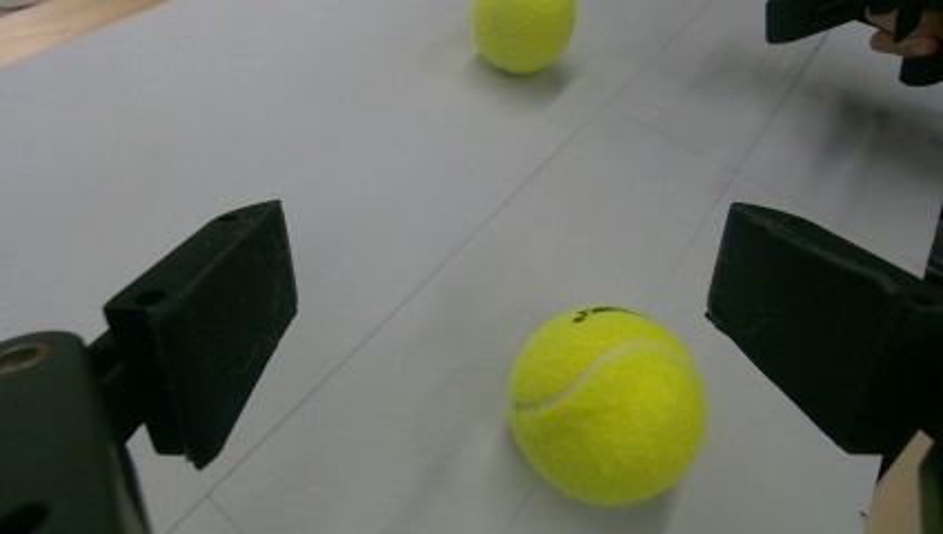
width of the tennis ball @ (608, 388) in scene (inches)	2.5
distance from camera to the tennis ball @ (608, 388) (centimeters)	14.3
